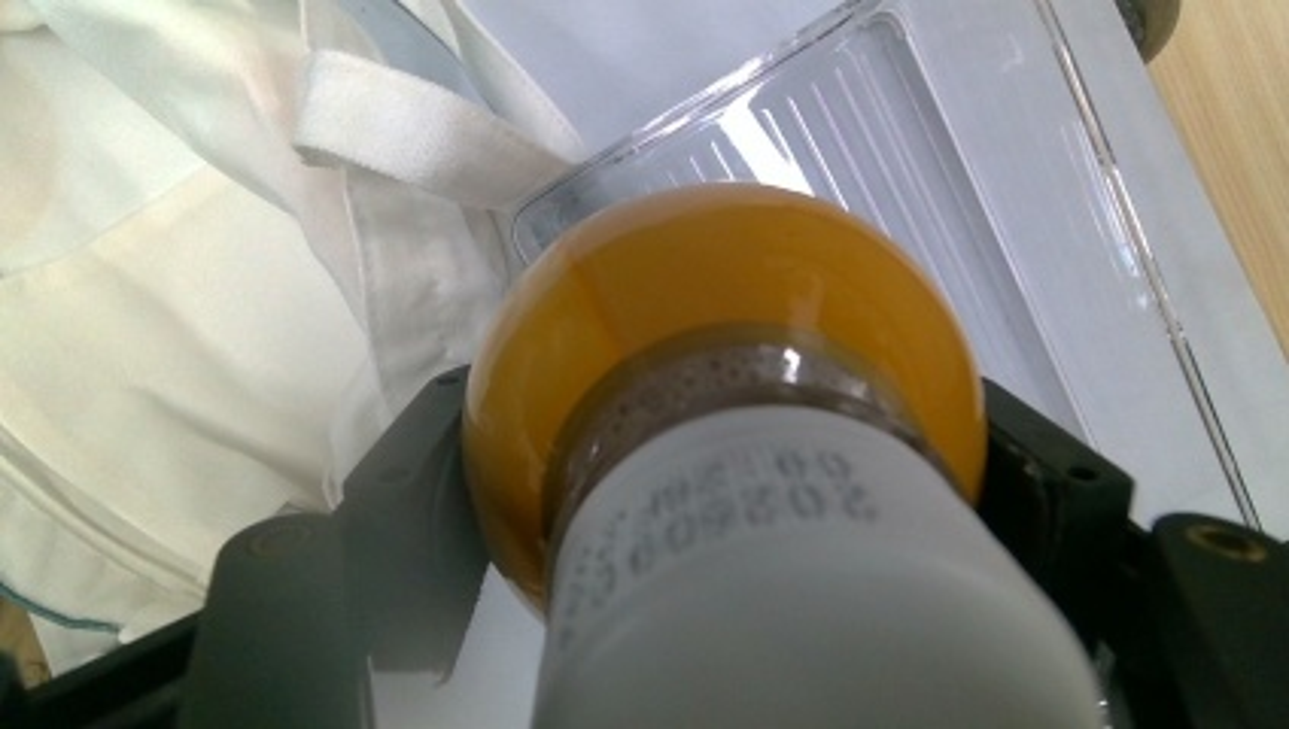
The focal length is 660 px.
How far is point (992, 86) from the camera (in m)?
0.25
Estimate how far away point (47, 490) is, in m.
0.23
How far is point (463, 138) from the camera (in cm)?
15.6
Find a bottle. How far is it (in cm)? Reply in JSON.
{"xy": [728, 411], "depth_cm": 6.3}
